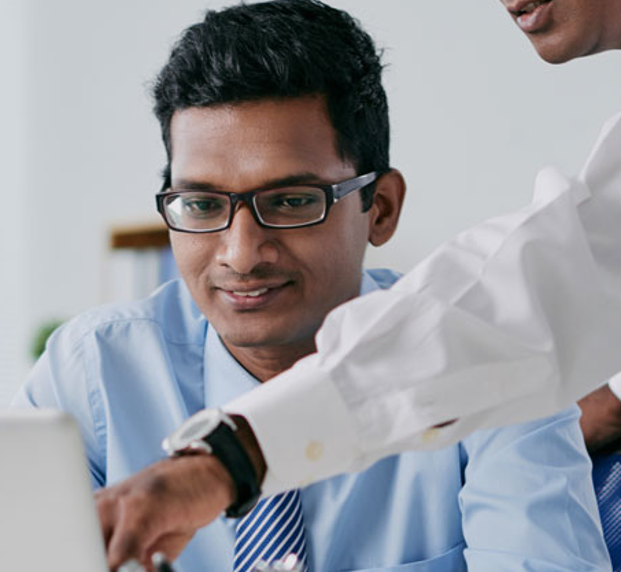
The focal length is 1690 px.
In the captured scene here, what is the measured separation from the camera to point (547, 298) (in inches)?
47.9

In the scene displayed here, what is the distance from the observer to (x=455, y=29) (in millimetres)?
4368

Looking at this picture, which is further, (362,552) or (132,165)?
(132,165)

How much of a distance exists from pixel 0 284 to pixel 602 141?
467 centimetres

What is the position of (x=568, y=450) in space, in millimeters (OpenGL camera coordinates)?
(250, -160, -1652)

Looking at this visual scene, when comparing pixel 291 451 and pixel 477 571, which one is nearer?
pixel 291 451

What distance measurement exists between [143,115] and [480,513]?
3.82 metres

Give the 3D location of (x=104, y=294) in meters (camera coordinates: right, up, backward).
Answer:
(-0.66, -0.03, -5.40)

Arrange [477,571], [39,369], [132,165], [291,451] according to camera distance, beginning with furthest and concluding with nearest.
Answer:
1. [132,165]
2. [39,369]
3. [477,571]
4. [291,451]

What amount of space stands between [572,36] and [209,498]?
0.75m

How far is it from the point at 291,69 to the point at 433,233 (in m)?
2.63

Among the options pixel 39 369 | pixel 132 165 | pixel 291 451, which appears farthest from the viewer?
pixel 132 165

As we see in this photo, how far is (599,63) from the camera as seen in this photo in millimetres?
3895

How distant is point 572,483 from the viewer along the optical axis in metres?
1.61

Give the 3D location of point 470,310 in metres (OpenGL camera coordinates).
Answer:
(0.11, -0.02, -1.19)

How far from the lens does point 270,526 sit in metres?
1.61

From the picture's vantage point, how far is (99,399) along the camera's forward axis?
1820 mm

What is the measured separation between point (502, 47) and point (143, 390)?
8.56 ft

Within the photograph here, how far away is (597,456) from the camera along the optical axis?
1.93 meters

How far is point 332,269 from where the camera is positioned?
5.76 feet

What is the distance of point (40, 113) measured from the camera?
18.7ft

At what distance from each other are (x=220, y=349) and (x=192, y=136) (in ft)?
0.75
